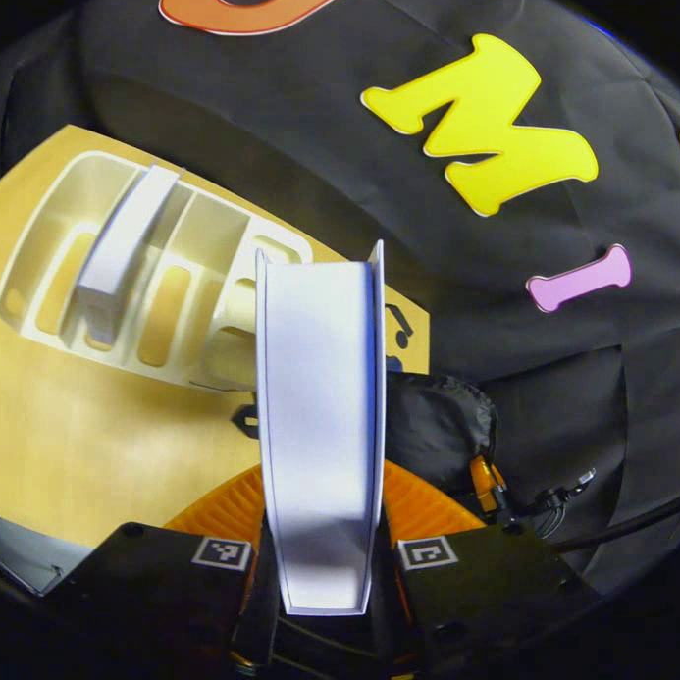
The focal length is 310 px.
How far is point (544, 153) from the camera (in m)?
0.319
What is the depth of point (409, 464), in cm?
44.6
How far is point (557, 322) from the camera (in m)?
0.699
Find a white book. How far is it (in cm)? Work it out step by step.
Location: (321, 405)
Opposite edges: (258, 430), (384, 429)
Apparent size = √((384 - 258)² + (430 - 429)²) = 126 px
Physical size ≈ 4.1 cm
Depth = focal length × physical size / apparent size = 310 × 4.1 / 126 = 10.1 cm
